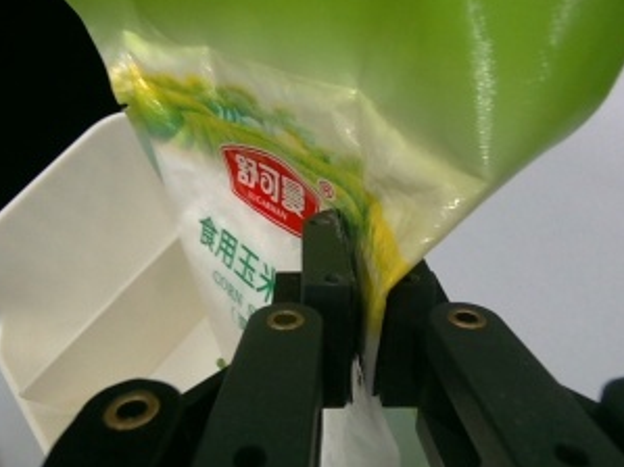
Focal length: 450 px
> The point at (524, 370) or the point at (547, 211), farther from camera? Reply in plain English.
The point at (547, 211) lies farther out.
> How far from the point at (97, 180) is the point at (120, 128)? Roughly is fine. Reply in plain English.
About 0.03 meters apart.
> camera to the point at (90, 288) distance pls
Roughly is fine. Reply in plain English.
Depth: 0.27 meters.
> Say whether the point at (554, 309) sits closer to the lens than the point at (46, 342) does. Reply YES or NO.
YES.
> distance from camera to the point at (120, 128)? Roughly is fine. Reply in plain English.
It's about 0.24 meters away.
> how far away is the point at (97, 180) from the camera in this shot
Roughly is fine. Reply in plain English.
It's about 0.24 meters away.
